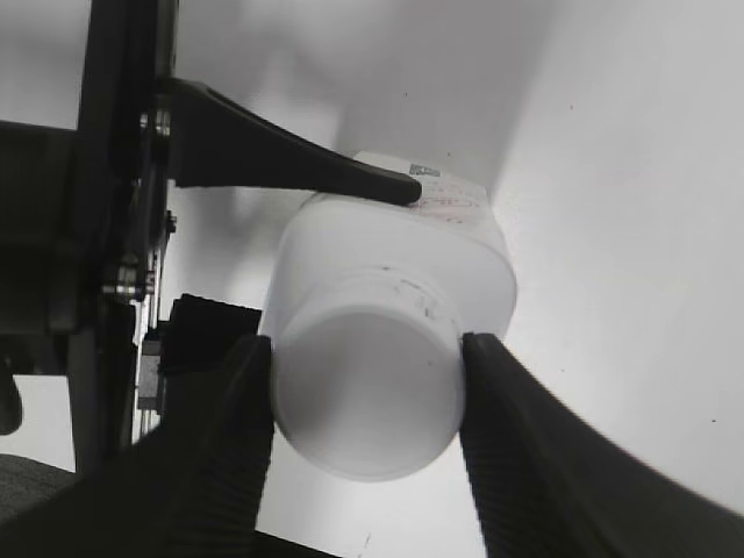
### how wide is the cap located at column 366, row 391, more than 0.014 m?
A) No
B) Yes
B

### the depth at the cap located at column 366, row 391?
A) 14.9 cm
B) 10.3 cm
B

